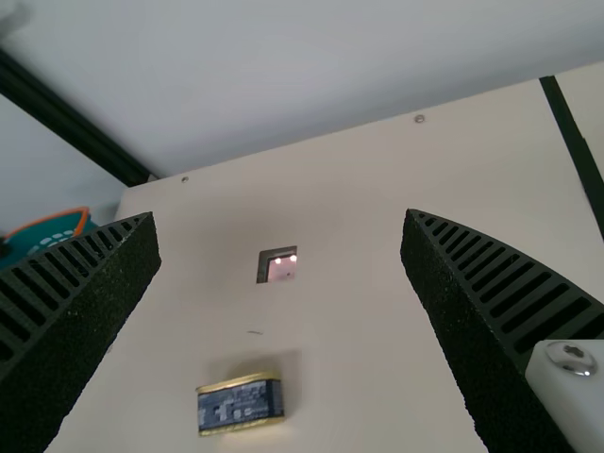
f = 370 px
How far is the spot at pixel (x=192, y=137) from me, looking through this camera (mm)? I'd say 707 millimeters.
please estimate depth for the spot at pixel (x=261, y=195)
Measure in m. The spot at pixel (x=261, y=195) sits about 0.607 meters away.
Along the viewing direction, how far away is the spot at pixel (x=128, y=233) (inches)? The camera is 4.0 inches from the spot at pixel (x=128, y=233).
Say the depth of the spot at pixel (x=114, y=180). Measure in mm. Roughly 833 millimeters.
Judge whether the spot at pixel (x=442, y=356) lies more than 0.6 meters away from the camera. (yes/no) No
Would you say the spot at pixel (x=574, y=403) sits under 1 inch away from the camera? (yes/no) No
